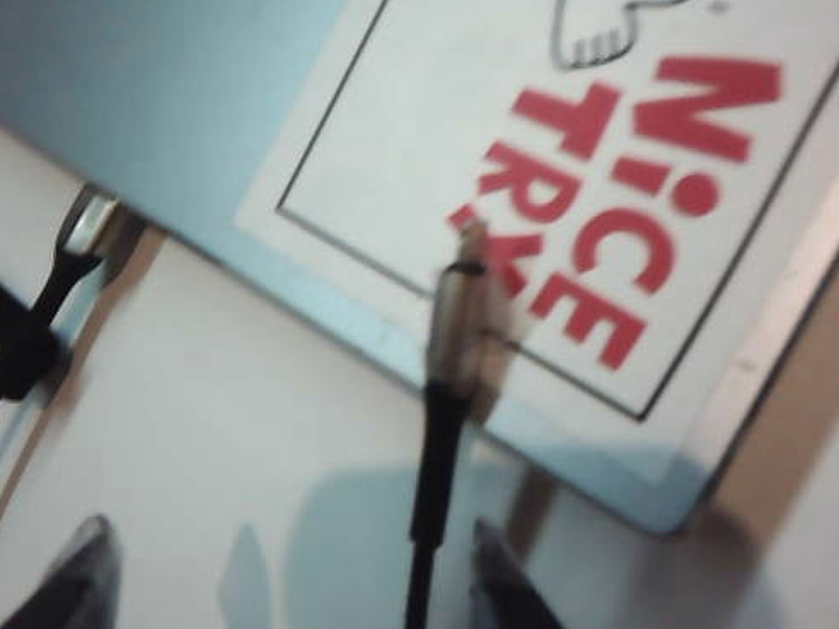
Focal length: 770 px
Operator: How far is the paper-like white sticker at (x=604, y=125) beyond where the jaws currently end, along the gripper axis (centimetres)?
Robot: around 5.2 cm
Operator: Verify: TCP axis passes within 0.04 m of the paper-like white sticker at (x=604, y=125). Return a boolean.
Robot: false
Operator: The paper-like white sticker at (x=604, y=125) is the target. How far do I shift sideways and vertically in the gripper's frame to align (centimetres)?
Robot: 4.7 cm to the right and 3.7 cm up
